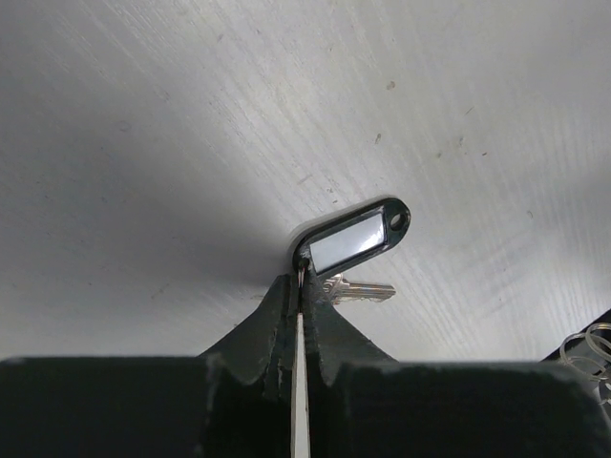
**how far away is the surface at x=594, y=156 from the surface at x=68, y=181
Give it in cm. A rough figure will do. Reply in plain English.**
The distance is about 21 cm.

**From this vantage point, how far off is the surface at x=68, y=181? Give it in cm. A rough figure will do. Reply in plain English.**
About 10 cm.

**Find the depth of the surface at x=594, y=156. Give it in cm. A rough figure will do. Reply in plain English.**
18 cm or so.

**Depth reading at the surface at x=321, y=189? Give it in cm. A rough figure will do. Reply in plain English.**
I'd say 14 cm.

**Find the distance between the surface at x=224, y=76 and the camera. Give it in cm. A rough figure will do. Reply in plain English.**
Close to 10 cm.

